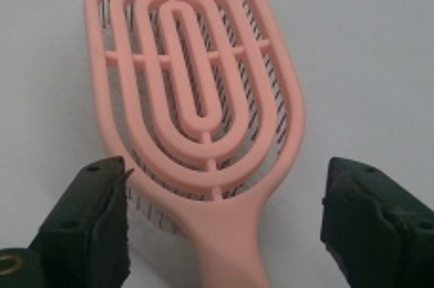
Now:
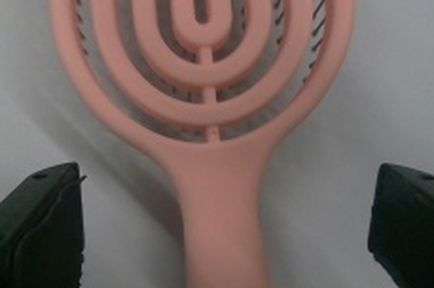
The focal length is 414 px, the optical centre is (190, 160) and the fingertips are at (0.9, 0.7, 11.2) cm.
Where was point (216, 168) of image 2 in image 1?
[222, 218]
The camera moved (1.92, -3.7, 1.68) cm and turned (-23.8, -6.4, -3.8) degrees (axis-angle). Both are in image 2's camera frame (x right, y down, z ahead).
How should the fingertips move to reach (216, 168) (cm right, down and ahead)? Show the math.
Match in image 1: (222, 218)
Lens distortion: small
Without the rotation = (222, 218) rotated by (23.8, 6.4, 3.8) degrees = (273, 46)
Shift in y = 46 - 168 = -122 px
Pixels from centre = 46 - 160 = -114 px
Depth = (focal length * move down - pixels from centre * move ahead) / shift = (414 * (-3.7) - (-114) * 1.68) / (-122) = (-1531.8 - (-191.52)) / (-122) = -1340.28 / (-122) = 11.0 cm
Right of the camera = (x - centre x) * depth / focal length = (216 - 190) * 11.0 / 414 = 0.7 cm
Down from the camera = (y - centre y) * depth / focal length = (168 - 160) * 11.0 / 414 = 0.2 cm
From the fingertips = (right, down, depth) - fingertips = (0.7, 0.2, 11.0) - (0.9, 0.7, 11.2) = (-0.2, -0.5, -0.2) cm
Is that point where the fingertips would close? yes
